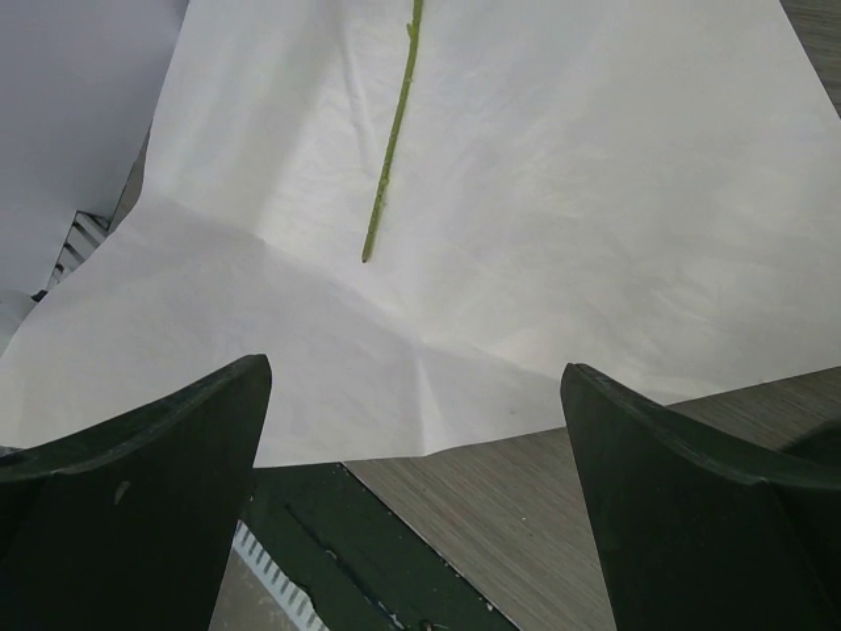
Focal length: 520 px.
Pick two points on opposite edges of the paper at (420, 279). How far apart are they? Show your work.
Real span ≈ 31.3 cm
Opposite edges: (420, 29), (420, 452)
Span in the image = 452 - 29 = 423 px
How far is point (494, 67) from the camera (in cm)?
35.4
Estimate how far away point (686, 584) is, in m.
0.081
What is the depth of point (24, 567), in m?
0.061
